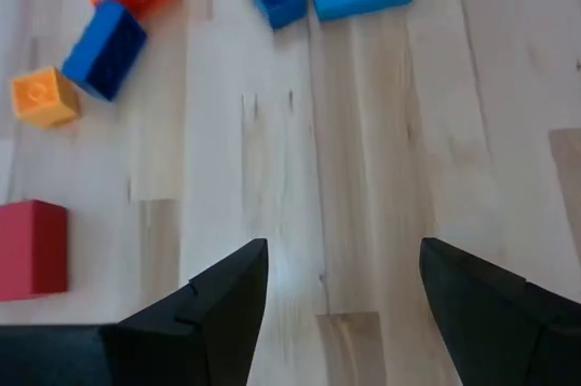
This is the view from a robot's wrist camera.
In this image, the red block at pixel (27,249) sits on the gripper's left.
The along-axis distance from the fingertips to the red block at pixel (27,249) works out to 9.2cm.
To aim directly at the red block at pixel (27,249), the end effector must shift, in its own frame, down.
